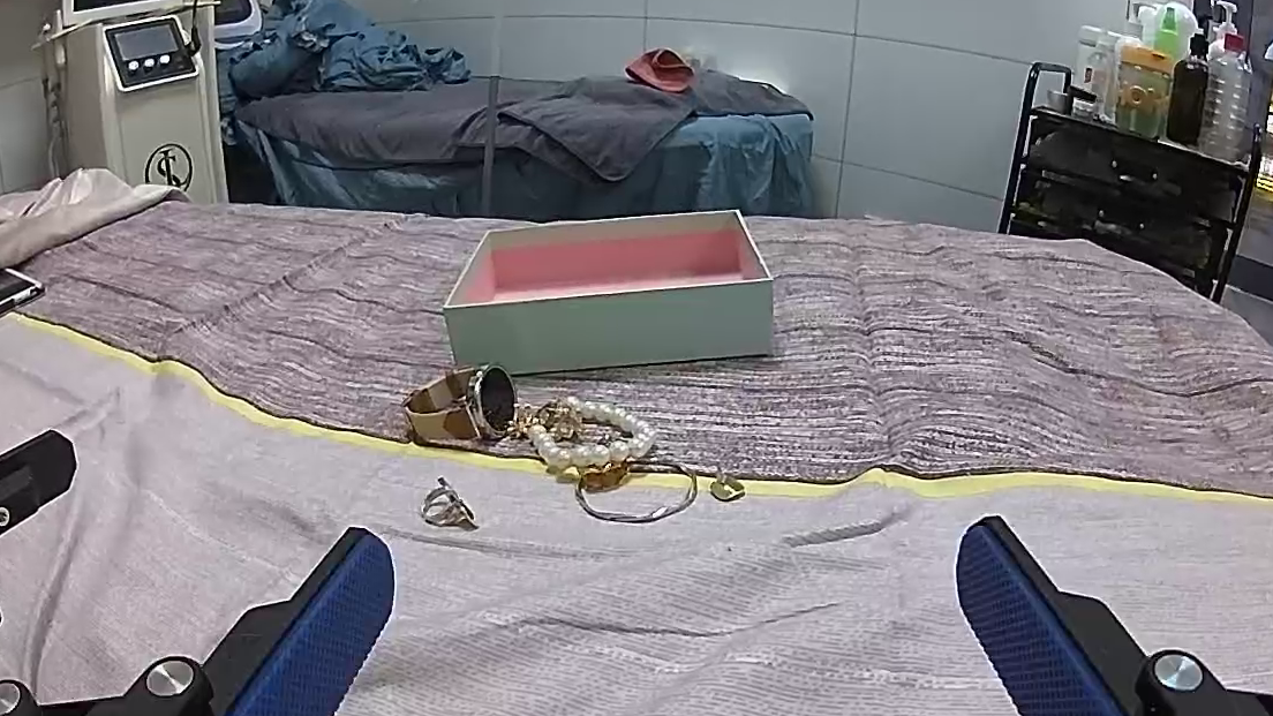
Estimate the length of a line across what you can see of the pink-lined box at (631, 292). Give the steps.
Real size ≈ 19.4 cm
Opposite edges: (444, 307), (771, 282)
Size in the image = sqrt((771 - 444)^2 + (307 - 282)^2) = 328 px
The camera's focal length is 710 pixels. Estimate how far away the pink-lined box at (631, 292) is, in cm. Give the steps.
Depth = focal length * real size / size in the image = 710 * 19.4 / 328 = 42.0 cm
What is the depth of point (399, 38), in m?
1.921
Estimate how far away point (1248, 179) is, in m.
0.685
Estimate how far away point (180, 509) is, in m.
0.276
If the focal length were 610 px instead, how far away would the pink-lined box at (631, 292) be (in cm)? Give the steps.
Depth = focal length * real size / size in the image = 610 * 19.4 / 328 = 36.1 cm
